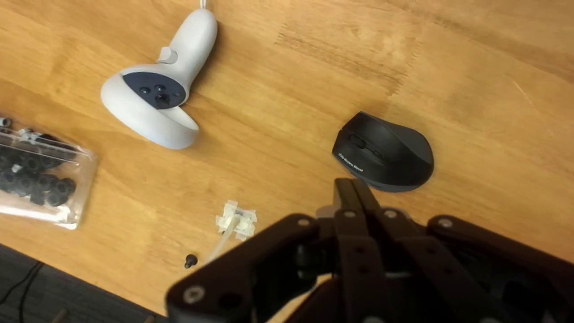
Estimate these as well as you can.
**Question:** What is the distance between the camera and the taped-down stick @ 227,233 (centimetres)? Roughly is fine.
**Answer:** 37

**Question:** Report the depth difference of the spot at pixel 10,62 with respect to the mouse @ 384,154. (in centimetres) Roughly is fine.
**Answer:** 6

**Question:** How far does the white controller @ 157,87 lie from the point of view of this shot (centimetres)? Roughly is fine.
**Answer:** 33

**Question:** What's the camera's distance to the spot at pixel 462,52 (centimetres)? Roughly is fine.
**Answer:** 32

